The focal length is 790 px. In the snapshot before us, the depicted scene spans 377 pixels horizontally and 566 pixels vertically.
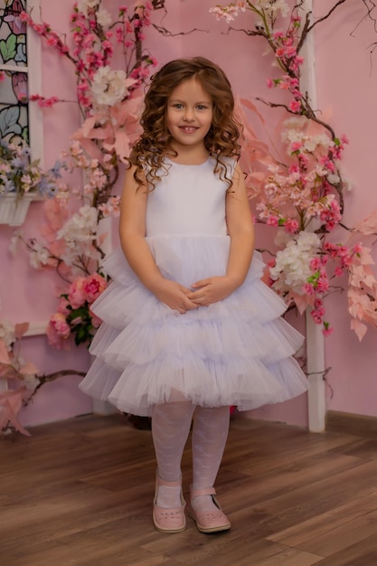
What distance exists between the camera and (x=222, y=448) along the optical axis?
7.04 ft

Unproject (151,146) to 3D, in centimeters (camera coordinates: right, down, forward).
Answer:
(-10, -37, 213)

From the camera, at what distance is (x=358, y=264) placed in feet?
9.15

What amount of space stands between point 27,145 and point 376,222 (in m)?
1.43

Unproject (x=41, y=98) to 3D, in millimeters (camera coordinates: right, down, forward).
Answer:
(-594, -745, 3168)

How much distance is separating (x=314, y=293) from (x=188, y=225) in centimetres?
92

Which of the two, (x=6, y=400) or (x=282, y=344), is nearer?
(x=282, y=344)

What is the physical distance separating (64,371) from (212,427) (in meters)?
1.33

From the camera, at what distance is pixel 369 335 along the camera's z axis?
2900 mm

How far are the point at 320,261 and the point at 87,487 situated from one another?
1108 millimetres

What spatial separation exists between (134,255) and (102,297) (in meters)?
0.17

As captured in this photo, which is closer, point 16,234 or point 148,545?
point 148,545

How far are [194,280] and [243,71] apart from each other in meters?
1.50

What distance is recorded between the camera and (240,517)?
6.93 feet

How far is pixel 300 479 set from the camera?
2436 millimetres

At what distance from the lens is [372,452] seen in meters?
2.73

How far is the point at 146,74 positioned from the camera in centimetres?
325

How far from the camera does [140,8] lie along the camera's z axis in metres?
3.22

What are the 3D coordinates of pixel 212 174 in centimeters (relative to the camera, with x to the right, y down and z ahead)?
(7, -30, 216)

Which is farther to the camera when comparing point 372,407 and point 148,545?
point 372,407

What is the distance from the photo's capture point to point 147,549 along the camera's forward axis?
1.91 meters
